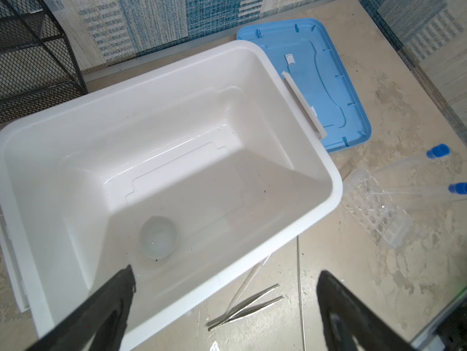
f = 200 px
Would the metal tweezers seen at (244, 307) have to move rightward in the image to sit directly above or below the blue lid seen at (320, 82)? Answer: yes
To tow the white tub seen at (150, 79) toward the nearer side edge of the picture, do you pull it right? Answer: no
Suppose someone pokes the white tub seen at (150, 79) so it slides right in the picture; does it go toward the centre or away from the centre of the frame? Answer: toward the centre
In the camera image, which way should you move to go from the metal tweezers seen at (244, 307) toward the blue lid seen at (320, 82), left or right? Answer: right
